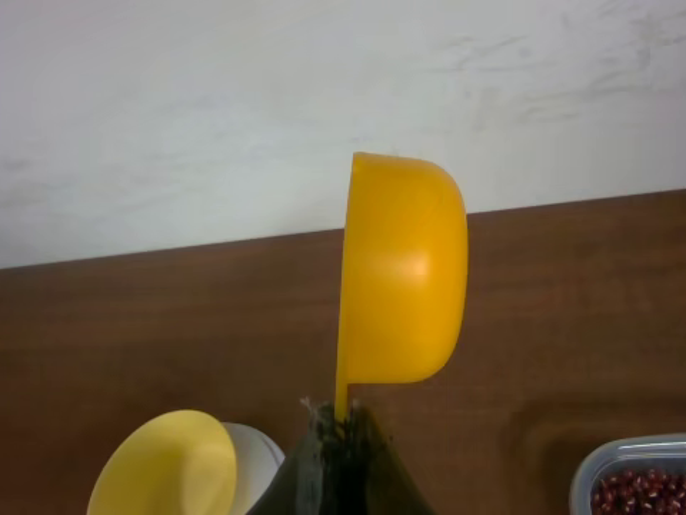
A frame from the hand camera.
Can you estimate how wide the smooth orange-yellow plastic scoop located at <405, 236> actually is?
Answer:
1.1 inches
